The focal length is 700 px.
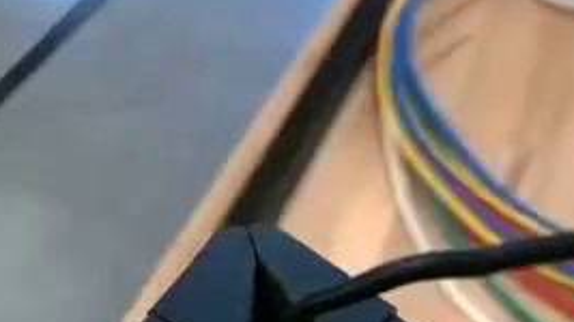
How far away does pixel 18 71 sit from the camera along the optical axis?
1806mm

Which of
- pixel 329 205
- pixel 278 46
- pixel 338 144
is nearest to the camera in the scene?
pixel 329 205

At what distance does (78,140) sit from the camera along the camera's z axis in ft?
5.31

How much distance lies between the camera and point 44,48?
6.171ft

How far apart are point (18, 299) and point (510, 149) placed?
115.0 centimetres

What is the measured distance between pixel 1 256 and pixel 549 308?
1271 millimetres

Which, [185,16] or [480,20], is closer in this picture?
[480,20]

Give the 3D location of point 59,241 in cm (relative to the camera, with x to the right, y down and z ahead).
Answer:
(-47.9, 17.0, 140.8)

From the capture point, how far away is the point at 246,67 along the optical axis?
178.9 centimetres

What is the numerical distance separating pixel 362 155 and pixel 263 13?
160.5 centimetres

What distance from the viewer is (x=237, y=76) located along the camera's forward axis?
1.77 metres

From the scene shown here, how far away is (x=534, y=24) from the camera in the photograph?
480 mm

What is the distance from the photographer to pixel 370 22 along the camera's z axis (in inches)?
18.36

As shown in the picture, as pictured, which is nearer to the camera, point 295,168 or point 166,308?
point 166,308

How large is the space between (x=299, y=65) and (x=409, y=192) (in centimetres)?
11.9

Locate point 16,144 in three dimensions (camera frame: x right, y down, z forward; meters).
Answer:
(-0.660, -0.039, 1.611)

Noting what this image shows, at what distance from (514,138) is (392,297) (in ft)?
0.42

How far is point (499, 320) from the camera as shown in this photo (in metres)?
0.33

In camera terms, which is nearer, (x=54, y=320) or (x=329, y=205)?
(x=329, y=205)

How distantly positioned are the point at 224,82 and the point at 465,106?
1.36 meters

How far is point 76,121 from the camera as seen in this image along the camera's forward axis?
166.8 centimetres

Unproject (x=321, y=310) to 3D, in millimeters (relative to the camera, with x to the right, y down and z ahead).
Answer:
(3, 16, 76)

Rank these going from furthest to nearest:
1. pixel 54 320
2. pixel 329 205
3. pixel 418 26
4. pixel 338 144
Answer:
pixel 54 320, pixel 418 26, pixel 338 144, pixel 329 205
